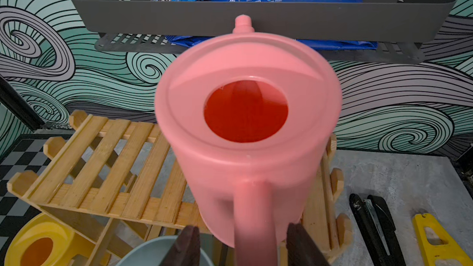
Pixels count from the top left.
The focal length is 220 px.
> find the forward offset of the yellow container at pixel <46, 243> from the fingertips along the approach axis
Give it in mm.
About 152 millimetres
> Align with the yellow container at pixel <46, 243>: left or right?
Left
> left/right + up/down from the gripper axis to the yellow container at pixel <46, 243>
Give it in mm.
301 millimetres left, 235 millimetres down
